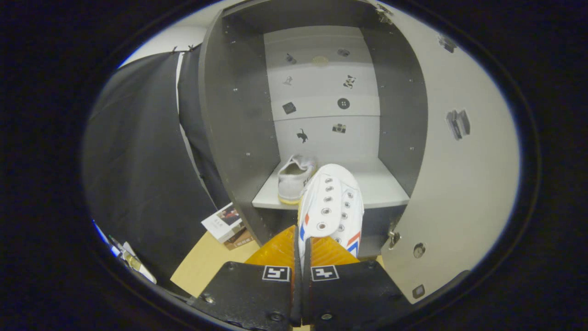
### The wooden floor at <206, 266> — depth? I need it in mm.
About 378 millimetres from the camera.

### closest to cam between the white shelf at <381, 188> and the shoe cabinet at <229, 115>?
The shoe cabinet is the nearer one.

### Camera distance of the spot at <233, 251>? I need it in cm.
About 46.7 centimetres from the camera.

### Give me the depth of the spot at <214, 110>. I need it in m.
That's 0.203 metres.

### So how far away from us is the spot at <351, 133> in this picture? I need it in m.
It's roughly 0.433 metres from the lens.

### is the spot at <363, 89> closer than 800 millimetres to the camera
Yes

